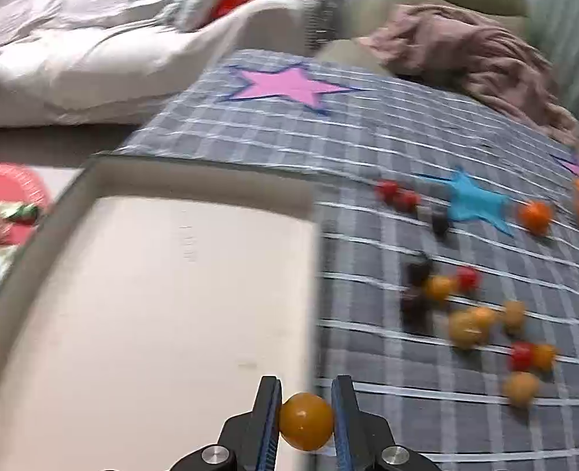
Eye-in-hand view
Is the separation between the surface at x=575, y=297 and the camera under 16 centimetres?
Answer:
no
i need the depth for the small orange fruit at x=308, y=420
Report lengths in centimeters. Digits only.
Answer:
9.9
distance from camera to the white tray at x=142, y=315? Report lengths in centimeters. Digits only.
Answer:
21.5
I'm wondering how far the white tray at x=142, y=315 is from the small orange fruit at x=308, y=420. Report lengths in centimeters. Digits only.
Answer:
15.5
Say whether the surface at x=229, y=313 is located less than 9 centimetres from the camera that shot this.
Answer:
no
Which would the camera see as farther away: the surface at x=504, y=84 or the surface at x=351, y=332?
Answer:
surface at x=504, y=84
